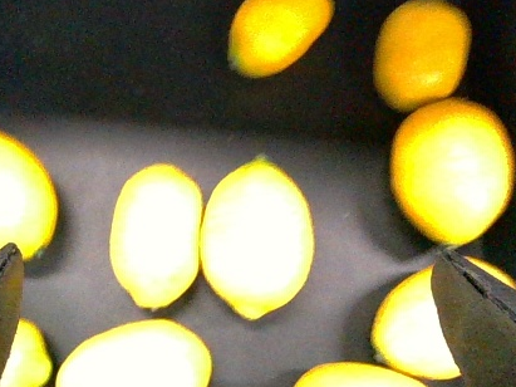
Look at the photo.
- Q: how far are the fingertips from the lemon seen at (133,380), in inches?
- 6.6 inches
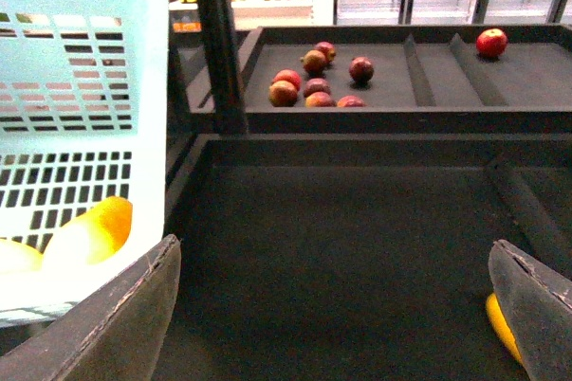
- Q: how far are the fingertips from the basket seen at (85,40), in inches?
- 14.2 inches
